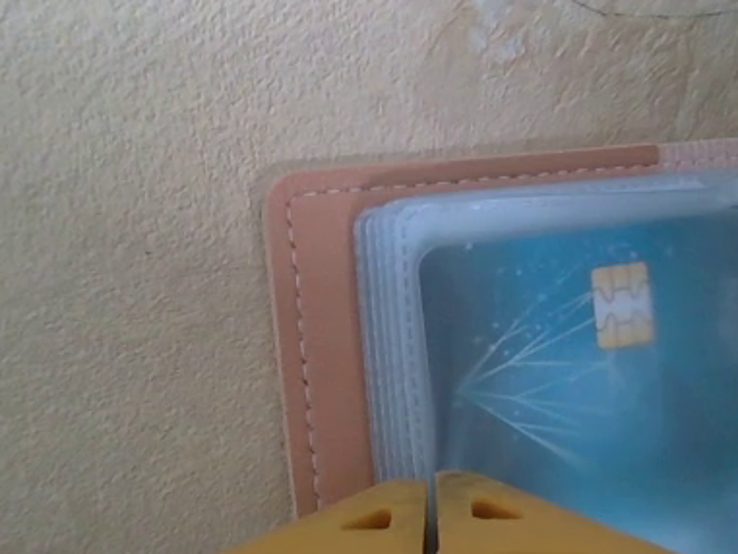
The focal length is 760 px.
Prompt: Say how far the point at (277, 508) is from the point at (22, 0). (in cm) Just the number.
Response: 7.1

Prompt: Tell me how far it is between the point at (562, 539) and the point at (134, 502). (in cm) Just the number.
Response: 5.4

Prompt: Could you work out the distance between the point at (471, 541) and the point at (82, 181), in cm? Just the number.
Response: 6.1

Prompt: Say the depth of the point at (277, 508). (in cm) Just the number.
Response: 10.3

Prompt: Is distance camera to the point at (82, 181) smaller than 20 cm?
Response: yep

